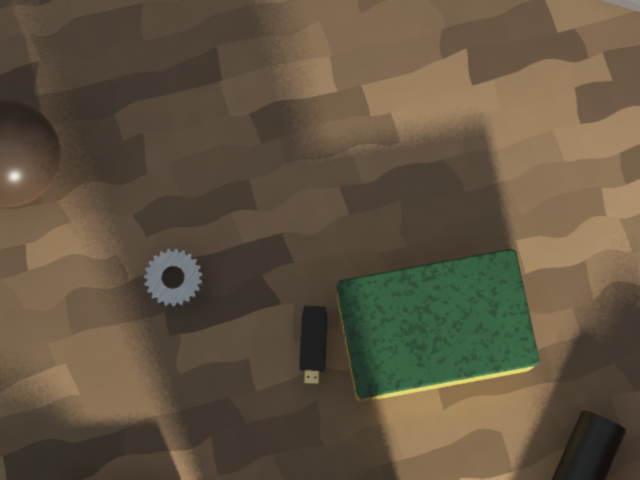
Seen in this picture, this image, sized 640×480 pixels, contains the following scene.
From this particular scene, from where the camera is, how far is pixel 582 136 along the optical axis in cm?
76.0

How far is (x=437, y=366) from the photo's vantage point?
27.70 inches

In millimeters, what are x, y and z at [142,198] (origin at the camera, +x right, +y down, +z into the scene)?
(-97, -23, 755)

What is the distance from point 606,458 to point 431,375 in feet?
0.33

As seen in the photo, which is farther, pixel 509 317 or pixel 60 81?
pixel 60 81

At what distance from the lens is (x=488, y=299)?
710 millimetres

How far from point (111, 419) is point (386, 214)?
184mm

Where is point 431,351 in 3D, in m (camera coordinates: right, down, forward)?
(0.057, 0.057, 0.705)

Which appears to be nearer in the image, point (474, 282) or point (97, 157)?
point (474, 282)

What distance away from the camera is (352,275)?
747mm

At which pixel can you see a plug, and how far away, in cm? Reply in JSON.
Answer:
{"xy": [313, 343], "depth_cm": 73.2}

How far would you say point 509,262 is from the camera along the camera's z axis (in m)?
0.71

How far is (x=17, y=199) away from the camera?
72.0 cm

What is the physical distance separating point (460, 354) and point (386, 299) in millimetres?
47

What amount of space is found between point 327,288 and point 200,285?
68 millimetres

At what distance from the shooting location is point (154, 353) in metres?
0.74

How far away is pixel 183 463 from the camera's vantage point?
72.9 centimetres

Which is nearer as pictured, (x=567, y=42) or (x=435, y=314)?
(x=435, y=314)
